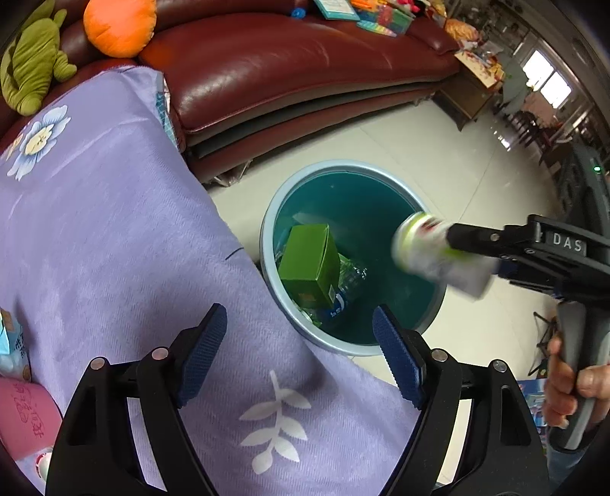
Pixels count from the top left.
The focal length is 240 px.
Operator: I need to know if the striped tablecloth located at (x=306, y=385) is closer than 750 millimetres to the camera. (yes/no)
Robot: Can't see any striped tablecloth
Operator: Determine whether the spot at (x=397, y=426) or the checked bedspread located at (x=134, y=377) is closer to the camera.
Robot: Not in view
Operator: Please identify which of the spot at (x=380, y=240) and the spot at (x=302, y=200) is nearest the camera.
Robot: The spot at (x=302, y=200)
Operator: Find the distance between the spot at (x=355, y=196) and the camera. Say it as you would aloud.
Robot: Three hundred thirty-one millimetres
Operator: how far away is the bin from the camera in this shot
Say it as you would aloud.
Robot: Two hundred twenty millimetres
Operator: Point to the dark red sofa.
Robot: (x=286, y=65)
